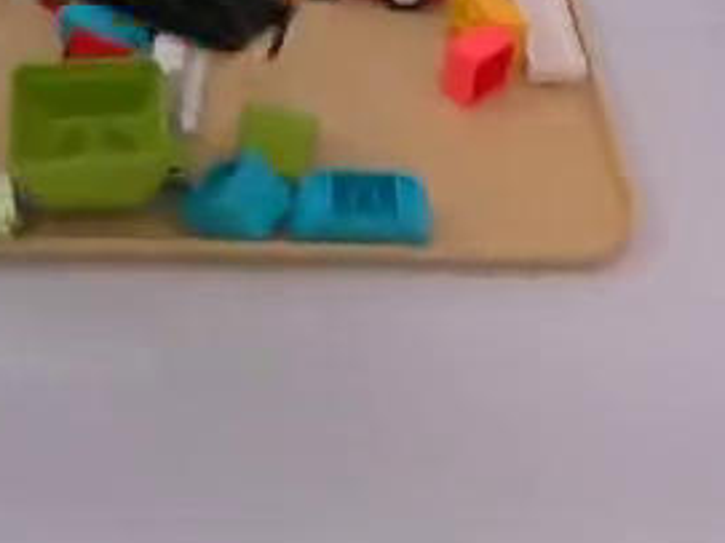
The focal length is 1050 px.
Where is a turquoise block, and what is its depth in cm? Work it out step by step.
Position in the image: (362, 207)
Opposite edges: (292, 207), (429, 207)
Apparent span = 429 - 292 = 137 px
Real span ≈ 6.0 cm
Depth = focal length × real span / apparent span = 1050 × 6.0 / 137 = 46.0 cm
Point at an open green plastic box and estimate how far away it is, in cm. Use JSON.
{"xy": [94, 137], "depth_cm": 46.9}
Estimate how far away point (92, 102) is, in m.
0.472
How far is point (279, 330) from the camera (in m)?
0.444
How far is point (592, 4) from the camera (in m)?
0.636
